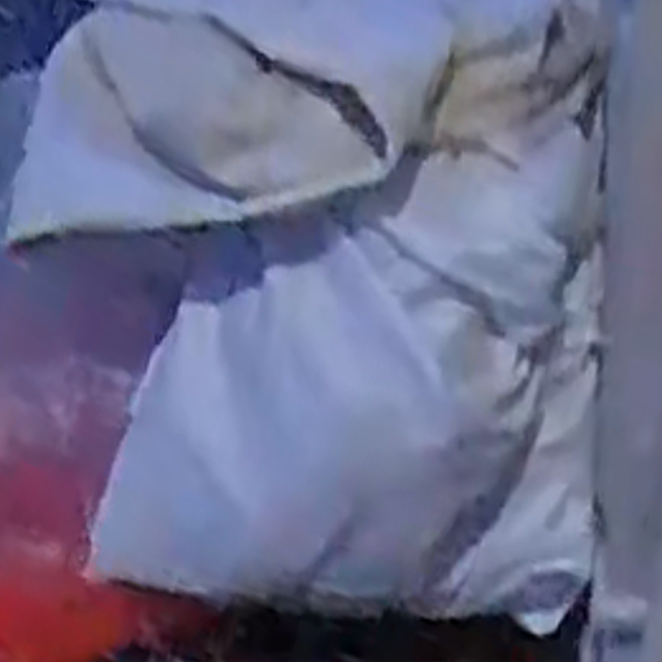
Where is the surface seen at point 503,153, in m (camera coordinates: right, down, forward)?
(0.103, -0.106, 0.966)

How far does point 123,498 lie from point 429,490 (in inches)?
7.99

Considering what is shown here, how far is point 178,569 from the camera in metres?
1.046

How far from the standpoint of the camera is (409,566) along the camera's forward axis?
101.5 centimetres

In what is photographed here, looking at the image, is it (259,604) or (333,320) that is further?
(259,604)

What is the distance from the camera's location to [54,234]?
3.154 ft

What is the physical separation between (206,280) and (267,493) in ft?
0.481

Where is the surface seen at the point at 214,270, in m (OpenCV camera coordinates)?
(-0.068, -0.035, 0.936)

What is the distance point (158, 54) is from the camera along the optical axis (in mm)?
982

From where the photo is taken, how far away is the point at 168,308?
966mm

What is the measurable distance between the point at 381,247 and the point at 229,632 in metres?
0.321

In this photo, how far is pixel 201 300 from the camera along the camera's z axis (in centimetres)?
95.1

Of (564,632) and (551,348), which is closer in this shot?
(551,348)

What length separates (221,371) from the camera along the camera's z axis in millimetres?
957

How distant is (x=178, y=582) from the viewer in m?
1.049

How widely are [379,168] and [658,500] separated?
0.286 metres

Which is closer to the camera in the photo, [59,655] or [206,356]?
[206,356]

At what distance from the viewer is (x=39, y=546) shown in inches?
42.37

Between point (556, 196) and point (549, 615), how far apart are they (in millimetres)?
269

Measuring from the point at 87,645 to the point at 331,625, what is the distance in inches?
6.88

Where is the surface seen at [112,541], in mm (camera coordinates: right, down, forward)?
(-144, 139, 1046)
